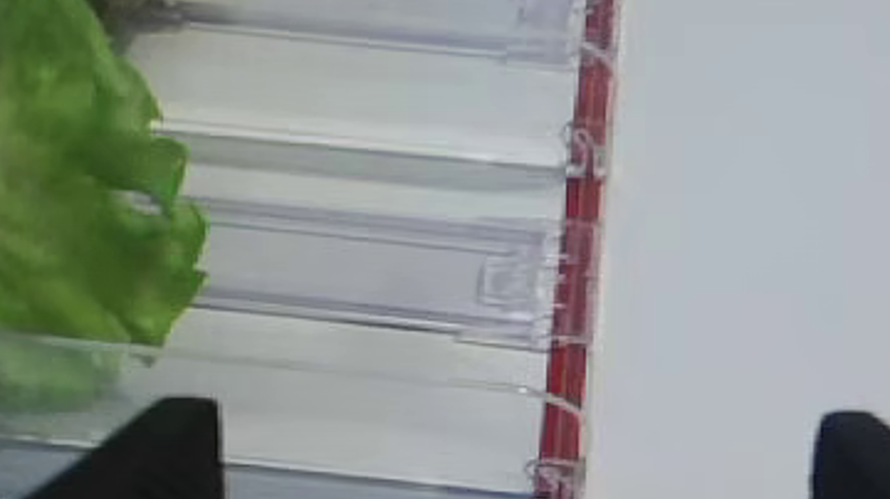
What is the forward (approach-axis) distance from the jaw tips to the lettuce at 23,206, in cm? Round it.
16cm.
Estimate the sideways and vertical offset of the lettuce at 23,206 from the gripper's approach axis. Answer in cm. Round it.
Left by 12cm, down by 3cm.
